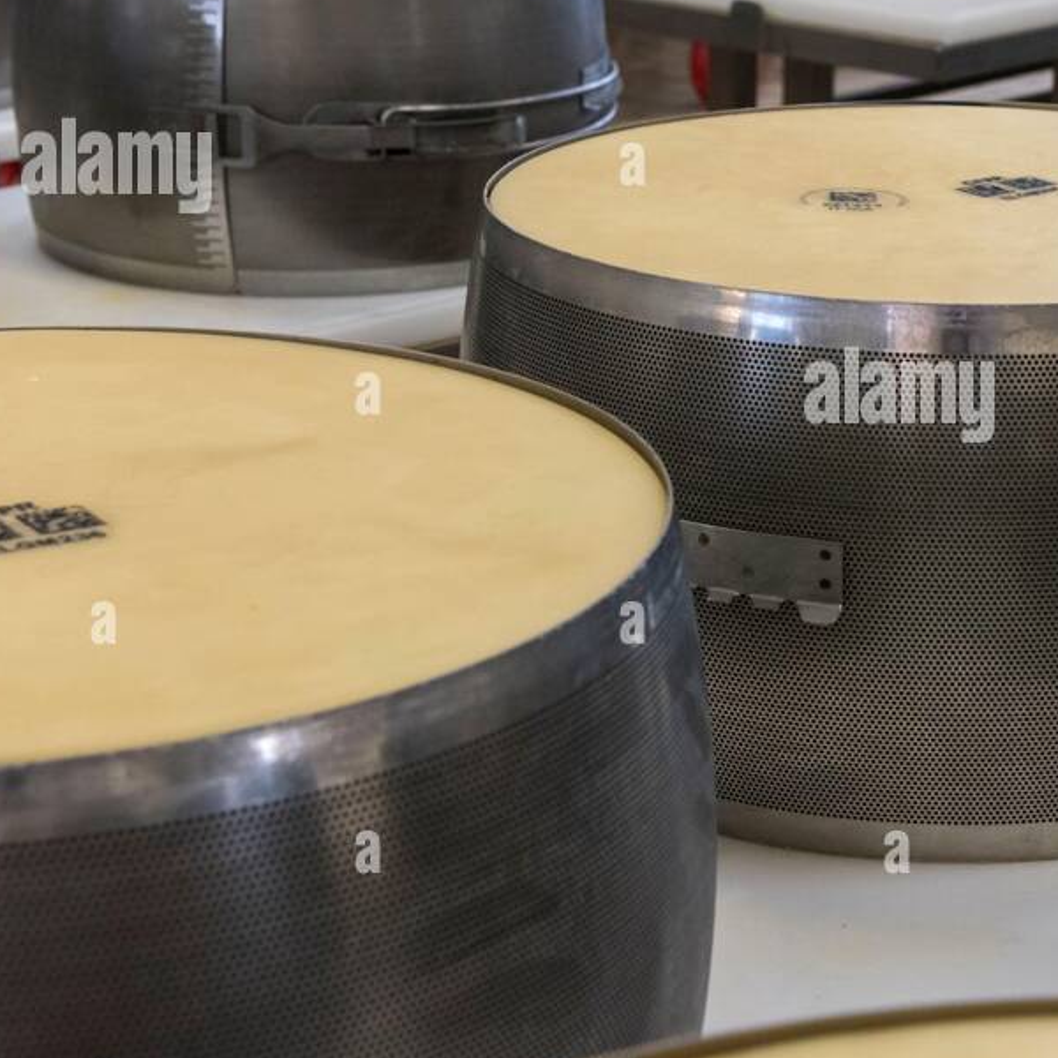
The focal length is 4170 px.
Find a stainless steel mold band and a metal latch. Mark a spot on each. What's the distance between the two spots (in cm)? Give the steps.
Stainless steel mold band: pixel (1021, 540), depth: about 167.8 cm
Metal latch: pixel (767, 570), depth: about 169.4 cm
Gap in the image plane: about 10.4 cm
Depth gap = 169.4 - 167.8 = 1.6 cm
Straight-line distance = sqrt(gap in the image plane^2 + depth gap^2) = sqrt(10.4^2 + 1.6^2) = 10.5 cm
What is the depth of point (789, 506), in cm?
168.4
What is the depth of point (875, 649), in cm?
169.9
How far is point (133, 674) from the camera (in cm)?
136.1
